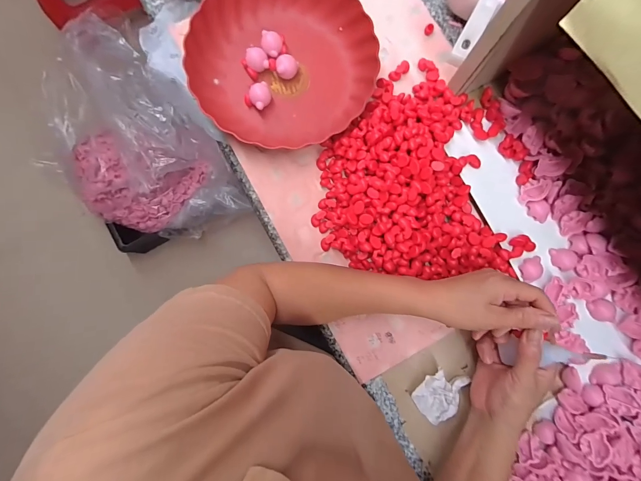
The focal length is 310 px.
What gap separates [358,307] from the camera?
1.215ft

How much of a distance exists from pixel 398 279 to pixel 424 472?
0.844ft

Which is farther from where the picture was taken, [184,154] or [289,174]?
[184,154]

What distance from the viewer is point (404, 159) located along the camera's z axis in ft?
1.24

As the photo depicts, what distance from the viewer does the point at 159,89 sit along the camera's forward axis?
1.443ft

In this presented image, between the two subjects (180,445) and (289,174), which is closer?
(180,445)

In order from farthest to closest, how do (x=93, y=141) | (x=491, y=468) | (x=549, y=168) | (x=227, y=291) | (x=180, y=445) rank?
(x=93, y=141)
(x=549, y=168)
(x=491, y=468)
(x=227, y=291)
(x=180, y=445)

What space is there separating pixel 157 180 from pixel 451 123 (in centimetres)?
85.9

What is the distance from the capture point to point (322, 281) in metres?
0.37

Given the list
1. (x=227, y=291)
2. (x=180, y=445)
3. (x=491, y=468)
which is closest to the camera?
(x=180, y=445)

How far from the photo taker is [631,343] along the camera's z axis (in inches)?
15.10

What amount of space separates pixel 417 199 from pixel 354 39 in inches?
9.28

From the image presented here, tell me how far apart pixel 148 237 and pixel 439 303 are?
1010 mm

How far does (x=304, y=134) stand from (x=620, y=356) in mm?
489

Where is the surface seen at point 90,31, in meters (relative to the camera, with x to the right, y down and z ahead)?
(-0.658, -0.596, 0.884)

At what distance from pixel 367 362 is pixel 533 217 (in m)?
0.29

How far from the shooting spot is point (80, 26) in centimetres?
87.6

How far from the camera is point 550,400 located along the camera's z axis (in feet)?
1.29

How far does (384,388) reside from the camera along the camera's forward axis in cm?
40.2

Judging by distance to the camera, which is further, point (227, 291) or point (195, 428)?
point (227, 291)

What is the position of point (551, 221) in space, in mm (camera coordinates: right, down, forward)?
(300, -25, 402)

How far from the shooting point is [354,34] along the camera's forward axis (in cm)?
42.0

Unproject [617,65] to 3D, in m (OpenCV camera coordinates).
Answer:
(0.205, -0.121, 0.213)
